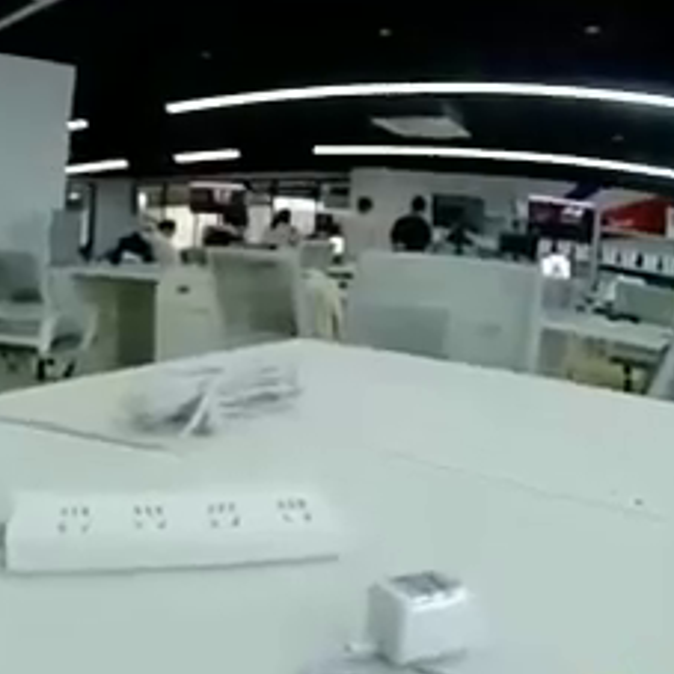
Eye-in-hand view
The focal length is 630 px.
In a frame centered on the white charger block near [426, 607] with image x pointing right, is the x coordinate of the white power strip near [241, 524] negative or positive? Negative.
Consider two statements: the white charger block near [426, 607] is to the right of the white power strip near [241, 524], and the white charger block near [426, 607] is to the left of the white power strip near [241, 524]. Which statement fails, the first claim or the second claim? The second claim.
